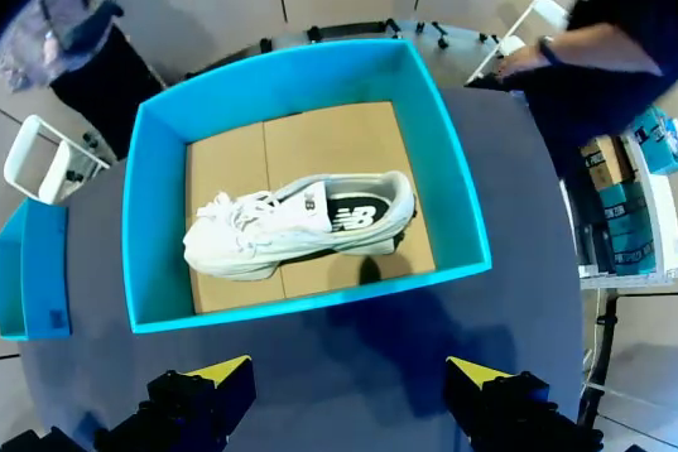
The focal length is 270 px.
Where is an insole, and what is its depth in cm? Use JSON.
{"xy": [352, 212], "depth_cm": 31.8}
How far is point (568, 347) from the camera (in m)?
0.361
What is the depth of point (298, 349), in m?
0.348
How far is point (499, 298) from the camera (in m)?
0.362
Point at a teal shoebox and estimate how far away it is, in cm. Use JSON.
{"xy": [285, 81], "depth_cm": 29.0}
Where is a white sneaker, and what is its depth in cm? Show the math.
Position in the image: (237, 239)
Edge pixels: (291, 185), (304, 256)
Size in pixels = sqrt((304 - 291)^2 + (256 - 185)^2) = 72 px
True size: about 7.5 cm
Distance = focal length * true size / size in pixels = 270 * 7.5 / 72 = 28.1 cm
